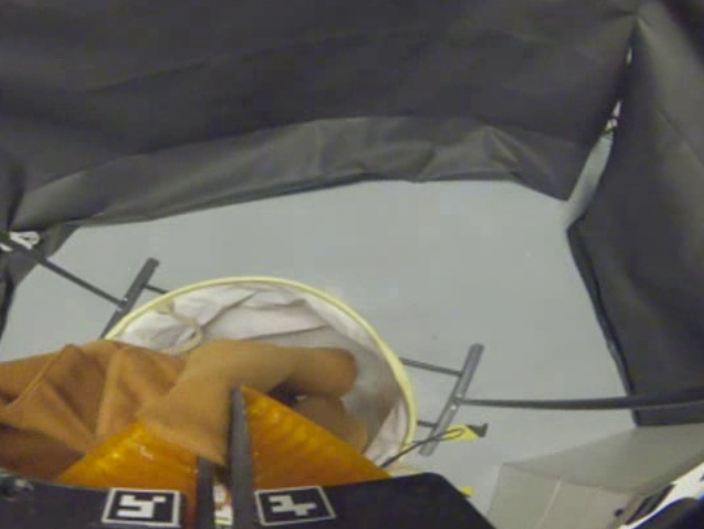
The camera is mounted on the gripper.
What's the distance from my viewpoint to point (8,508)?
0.050 m.
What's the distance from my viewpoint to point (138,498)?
0.067 m.
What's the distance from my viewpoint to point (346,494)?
0.080 m.
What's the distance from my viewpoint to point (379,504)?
0.078 m.
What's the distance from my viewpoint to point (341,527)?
0.069 m.
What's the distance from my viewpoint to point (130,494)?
0.067 m.
